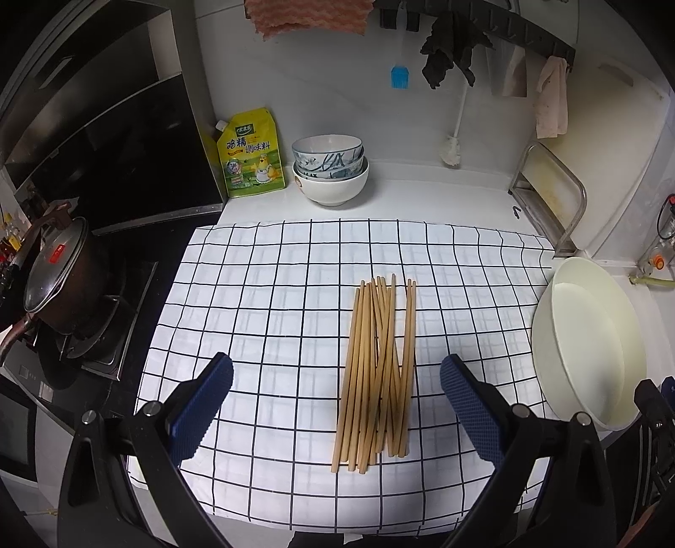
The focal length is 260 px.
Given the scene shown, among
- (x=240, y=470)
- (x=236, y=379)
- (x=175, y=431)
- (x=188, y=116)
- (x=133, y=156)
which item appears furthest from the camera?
(x=133, y=156)

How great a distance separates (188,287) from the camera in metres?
0.365

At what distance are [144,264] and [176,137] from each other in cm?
25.1

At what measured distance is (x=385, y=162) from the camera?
0.498 meters

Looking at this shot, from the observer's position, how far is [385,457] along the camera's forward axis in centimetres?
23.4

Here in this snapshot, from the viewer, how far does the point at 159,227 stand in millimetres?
473

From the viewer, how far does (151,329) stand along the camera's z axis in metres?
0.330

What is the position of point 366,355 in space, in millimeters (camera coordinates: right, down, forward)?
(36, 88, 301)

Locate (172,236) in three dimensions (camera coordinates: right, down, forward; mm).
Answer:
(-339, -97, 452)

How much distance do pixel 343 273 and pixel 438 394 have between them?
21.4 centimetres

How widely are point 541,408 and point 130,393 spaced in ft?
1.935

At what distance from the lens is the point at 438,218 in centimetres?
45.5

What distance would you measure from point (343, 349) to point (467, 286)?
21.4 cm

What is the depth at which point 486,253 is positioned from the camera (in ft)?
1.282

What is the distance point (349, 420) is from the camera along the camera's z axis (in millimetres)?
258

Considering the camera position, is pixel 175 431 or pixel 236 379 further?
pixel 236 379

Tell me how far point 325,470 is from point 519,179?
702 millimetres

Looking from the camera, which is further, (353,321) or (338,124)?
(338,124)

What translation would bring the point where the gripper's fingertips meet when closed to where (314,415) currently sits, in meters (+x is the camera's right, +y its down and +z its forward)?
(-0.025, 0.115, 0.135)

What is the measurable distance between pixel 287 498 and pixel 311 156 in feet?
1.489

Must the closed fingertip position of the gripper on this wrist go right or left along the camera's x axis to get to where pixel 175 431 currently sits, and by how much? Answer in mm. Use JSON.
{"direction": "left", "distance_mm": 48}

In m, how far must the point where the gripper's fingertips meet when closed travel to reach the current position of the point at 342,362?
0.182

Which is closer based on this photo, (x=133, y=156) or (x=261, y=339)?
(x=261, y=339)

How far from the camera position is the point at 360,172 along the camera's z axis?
1.363ft

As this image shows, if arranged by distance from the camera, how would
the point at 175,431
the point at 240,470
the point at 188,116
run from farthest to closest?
the point at 188,116, the point at 240,470, the point at 175,431

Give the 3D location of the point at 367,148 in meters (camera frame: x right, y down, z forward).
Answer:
(0.062, -0.275, 0.475)

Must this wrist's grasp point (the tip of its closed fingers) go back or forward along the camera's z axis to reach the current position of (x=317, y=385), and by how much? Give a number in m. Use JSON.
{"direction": "forward", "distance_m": 0.156}
